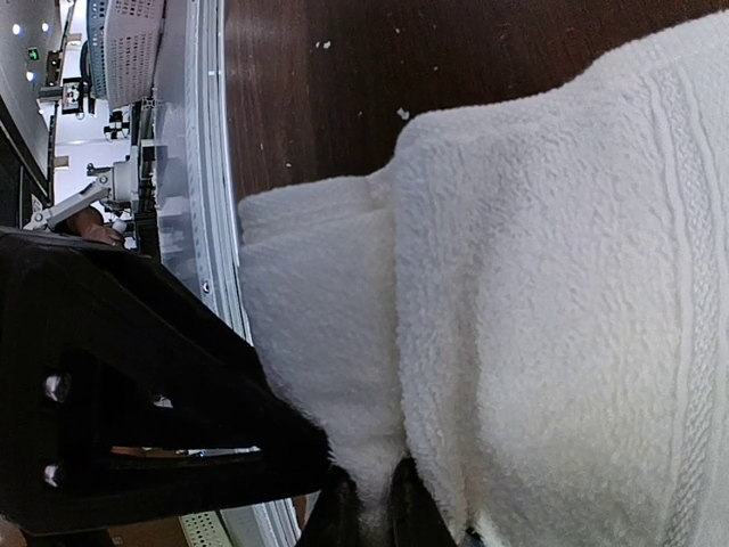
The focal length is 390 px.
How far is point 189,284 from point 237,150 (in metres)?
0.227

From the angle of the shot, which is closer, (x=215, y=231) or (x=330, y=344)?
(x=330, y=344)

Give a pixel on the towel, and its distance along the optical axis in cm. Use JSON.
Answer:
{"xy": [547, 285], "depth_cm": 6.1}

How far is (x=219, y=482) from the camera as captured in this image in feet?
0.243

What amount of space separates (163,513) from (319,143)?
0.394 feet

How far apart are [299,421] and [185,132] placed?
34.5 cm

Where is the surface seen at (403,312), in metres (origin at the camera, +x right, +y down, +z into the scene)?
(0.007, 0.008, 0.077)

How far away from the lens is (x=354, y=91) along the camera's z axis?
10.7 cm

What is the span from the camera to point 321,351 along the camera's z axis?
85 mm

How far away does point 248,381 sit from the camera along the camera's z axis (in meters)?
0.077

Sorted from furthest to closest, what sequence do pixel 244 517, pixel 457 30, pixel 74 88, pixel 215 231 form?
pixel 74 88
pixel 244 517
pixel 215 231
pixel 457 30

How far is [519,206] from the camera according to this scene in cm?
6.3

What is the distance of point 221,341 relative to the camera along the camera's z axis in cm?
10.6

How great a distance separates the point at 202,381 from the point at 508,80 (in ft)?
0.279

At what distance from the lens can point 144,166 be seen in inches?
27.03

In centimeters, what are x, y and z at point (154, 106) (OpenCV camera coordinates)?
(-44.0, -33.6, 65.5)

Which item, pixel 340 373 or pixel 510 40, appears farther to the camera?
pixel 340 373

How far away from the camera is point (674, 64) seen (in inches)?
1.53
